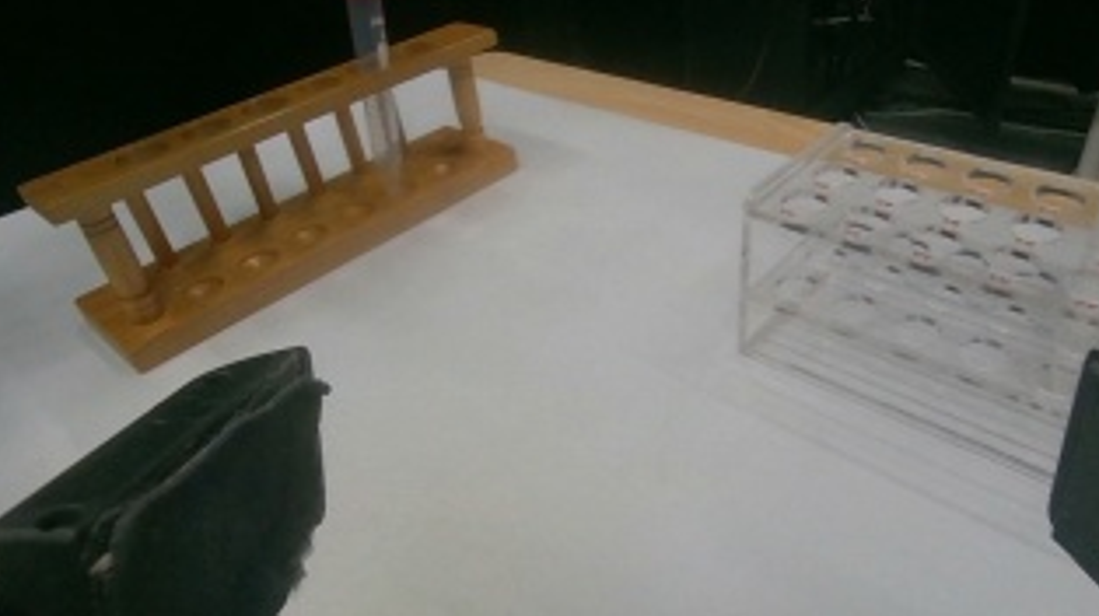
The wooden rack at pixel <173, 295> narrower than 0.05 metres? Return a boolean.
false
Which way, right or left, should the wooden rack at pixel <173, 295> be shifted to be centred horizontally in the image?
right
